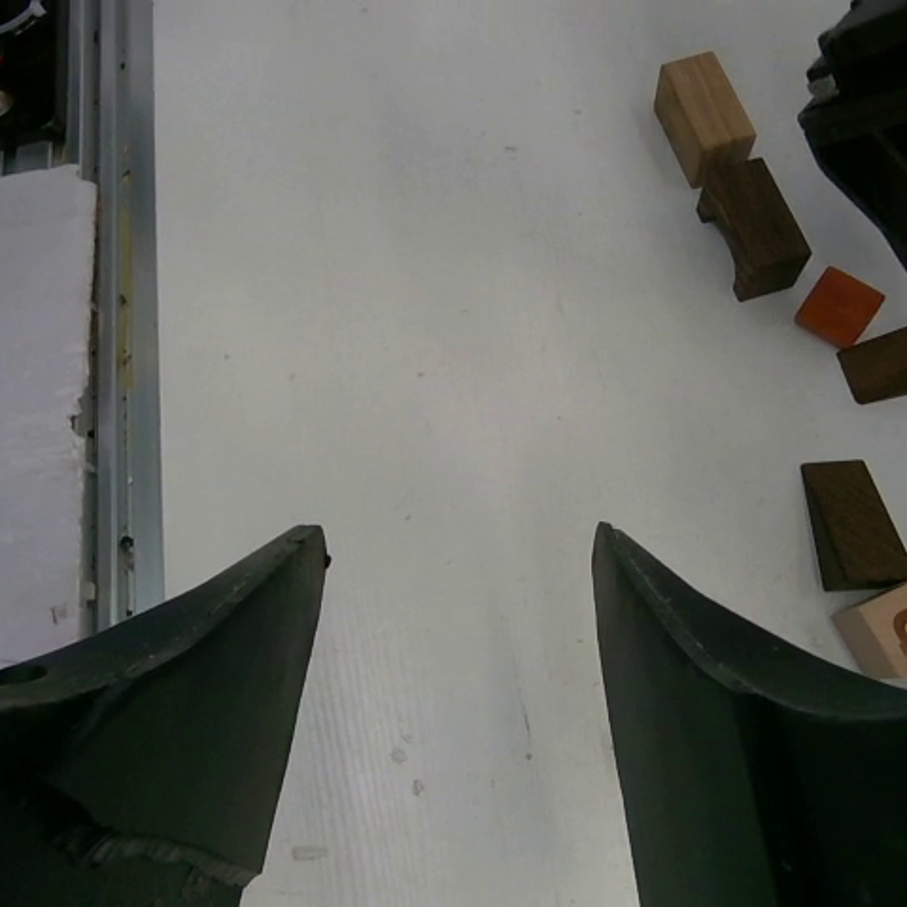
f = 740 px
(1) Suppose the robot picks up the tan cube near x=707, y=127, then the tan block near x=900, y=632. Which way does its hand move between the picks, left or right?
Solution: right
(2) To slide the tan block near x=900, y=632 toward the tan cube near x=707, y=127, which way should I push it, left or right, from the camera's view?
Solution: left
(3) Counting pixel rows from the top of the image, which of the tan block near x=900, y=632 or the tan cube near x=707, y=127 has the lower row index?
Solution: the tan cube
